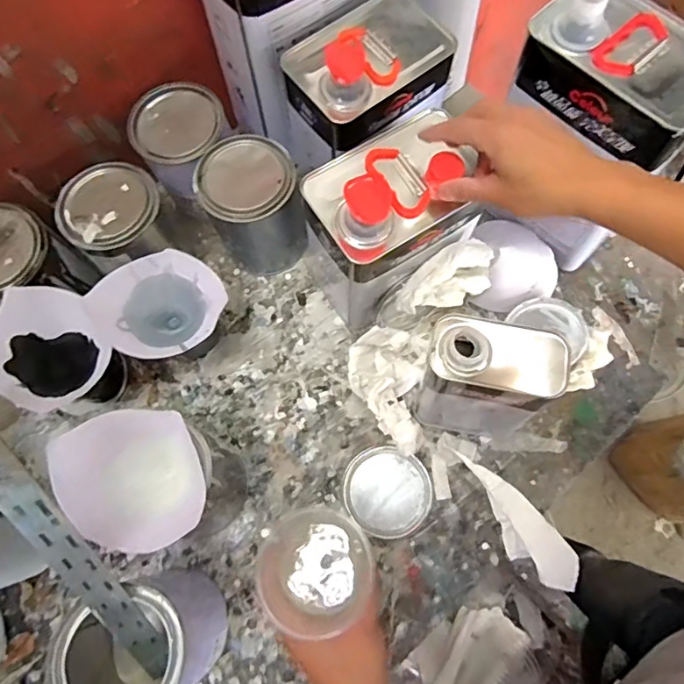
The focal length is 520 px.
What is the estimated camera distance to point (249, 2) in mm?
491

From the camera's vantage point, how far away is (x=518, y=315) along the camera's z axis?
0.616m

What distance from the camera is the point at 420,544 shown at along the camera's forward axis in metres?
0.553

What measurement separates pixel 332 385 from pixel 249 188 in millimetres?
239

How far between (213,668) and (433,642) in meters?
0.301

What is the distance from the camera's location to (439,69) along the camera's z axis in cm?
55.1

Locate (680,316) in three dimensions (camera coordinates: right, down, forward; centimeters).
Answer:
(41.7, -3.2, 62.2)

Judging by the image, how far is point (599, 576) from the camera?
2.806 ft

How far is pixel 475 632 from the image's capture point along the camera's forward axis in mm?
681

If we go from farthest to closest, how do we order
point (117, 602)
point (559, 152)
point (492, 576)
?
point (492, 576), point (117, 602), point (559, 152)

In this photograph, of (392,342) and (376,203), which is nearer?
(376,203)

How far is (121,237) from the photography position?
1.800 ft

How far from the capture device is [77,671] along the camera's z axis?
19.29 inches

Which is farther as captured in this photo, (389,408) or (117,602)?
(389,408)

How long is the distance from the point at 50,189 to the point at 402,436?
1.596ft

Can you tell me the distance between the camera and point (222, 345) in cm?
63.3

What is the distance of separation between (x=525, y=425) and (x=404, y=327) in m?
0.178

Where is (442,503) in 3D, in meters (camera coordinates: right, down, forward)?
(0.110, 0.175, 0.564)

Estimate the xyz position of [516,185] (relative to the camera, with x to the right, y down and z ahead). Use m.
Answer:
(0.133, -0.119, 0.389)

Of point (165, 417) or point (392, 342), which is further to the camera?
point (392, 342)

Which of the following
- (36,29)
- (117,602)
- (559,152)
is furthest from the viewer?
(36,29)

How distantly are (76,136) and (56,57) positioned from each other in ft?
0.299

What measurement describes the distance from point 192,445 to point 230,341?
0.685ft
